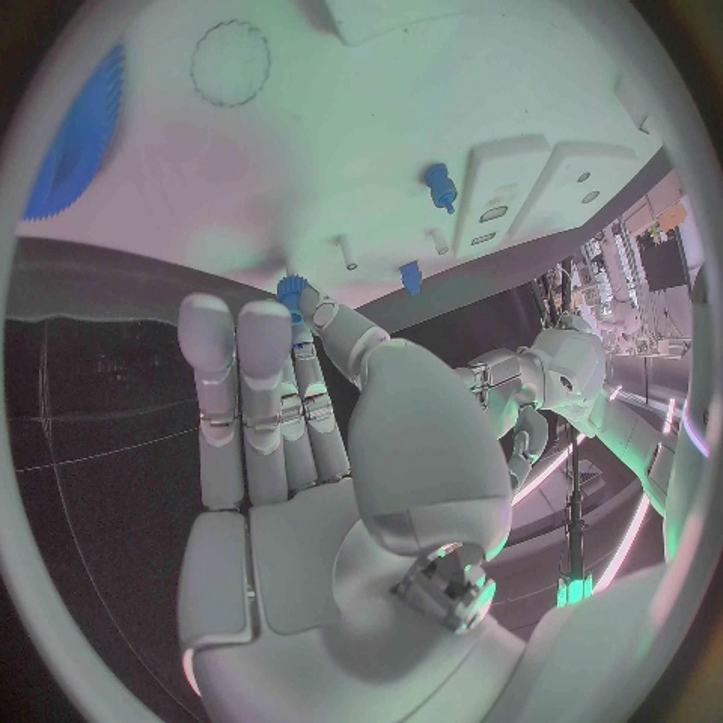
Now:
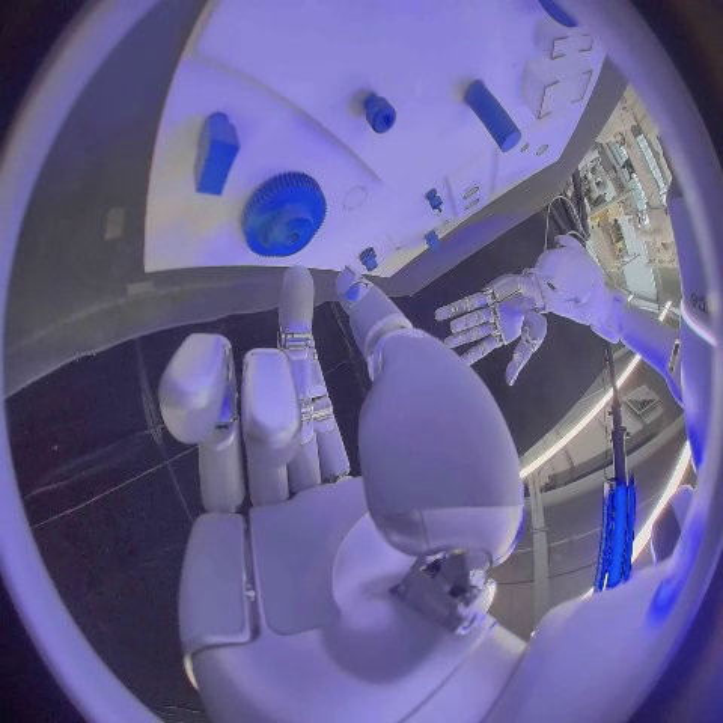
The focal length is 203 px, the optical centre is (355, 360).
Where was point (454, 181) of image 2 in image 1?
[485, 166]
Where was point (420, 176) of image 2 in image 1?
[431, 105]
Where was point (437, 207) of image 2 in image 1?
[445, 202]
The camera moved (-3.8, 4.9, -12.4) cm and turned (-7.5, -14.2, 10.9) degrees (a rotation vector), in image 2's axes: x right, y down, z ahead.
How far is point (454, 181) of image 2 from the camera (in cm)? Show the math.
In image 1: (485, 166)
Lens distortion: too large to triangulate
Depth ≈ 17.2 cm
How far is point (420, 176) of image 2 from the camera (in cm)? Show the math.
In image 1: (431, 105)
Lens distortion: too large to triangulate
Depth ≈ 15.9 cm
